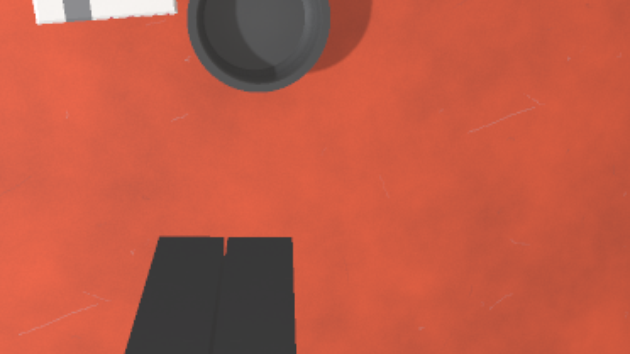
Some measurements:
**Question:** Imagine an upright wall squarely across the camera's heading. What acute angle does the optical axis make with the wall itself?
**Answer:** 24°

